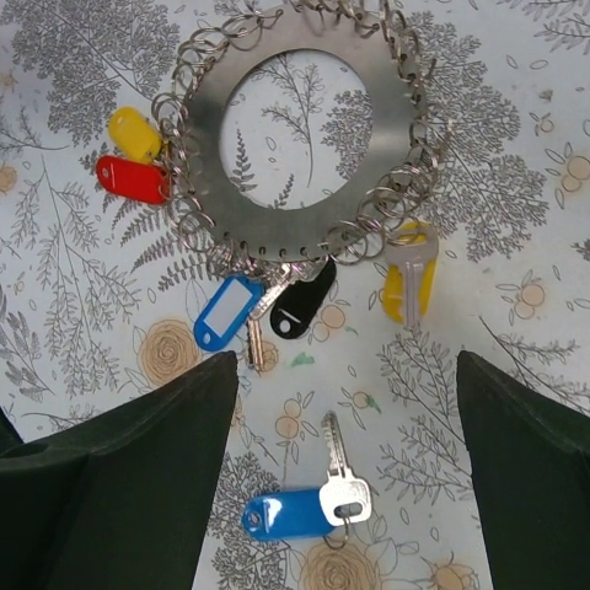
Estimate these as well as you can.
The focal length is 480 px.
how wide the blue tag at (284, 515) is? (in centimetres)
2.1 cm

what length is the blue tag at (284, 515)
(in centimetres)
4.2 cm

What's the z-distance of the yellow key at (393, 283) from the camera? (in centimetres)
23.2 cm

